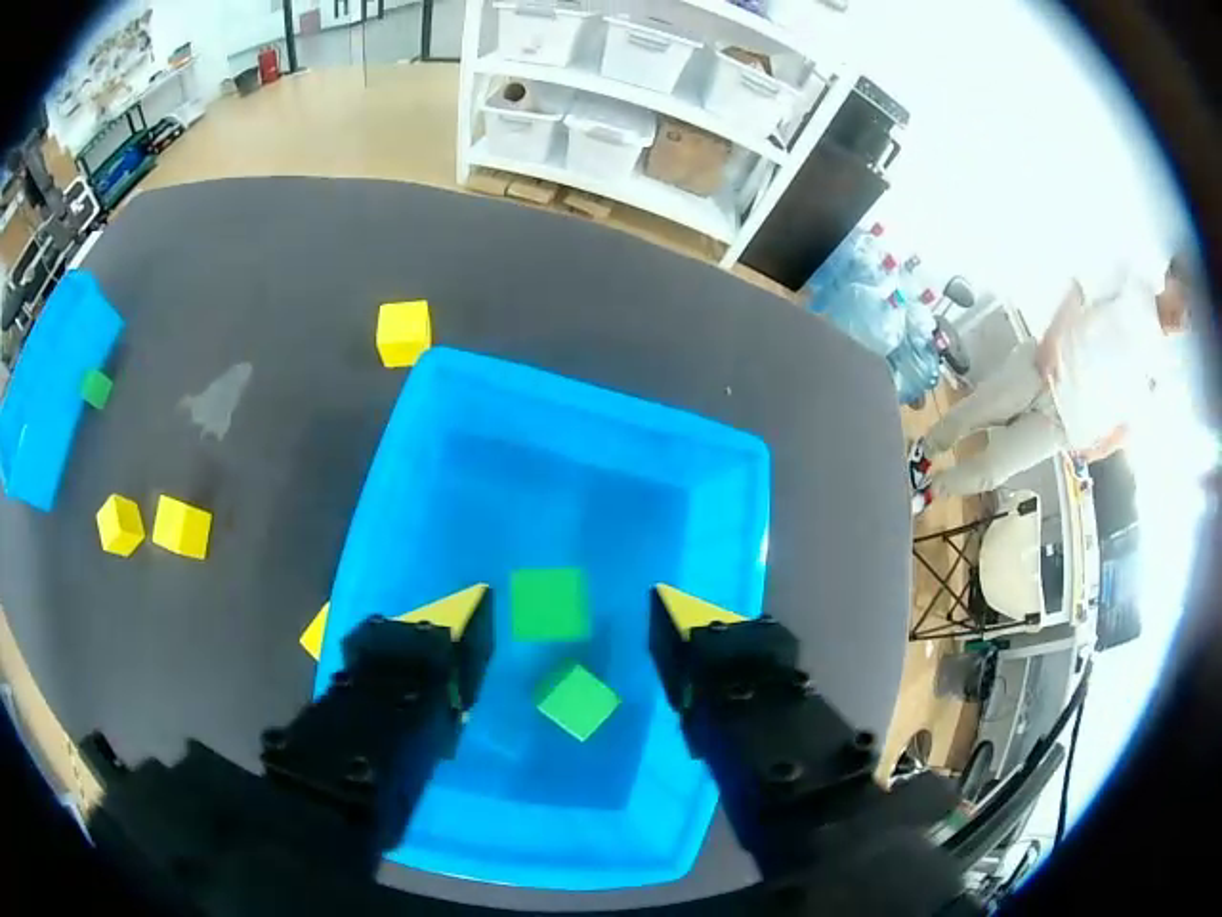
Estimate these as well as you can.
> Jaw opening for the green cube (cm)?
For the green cube, the width is 3 centimetres.
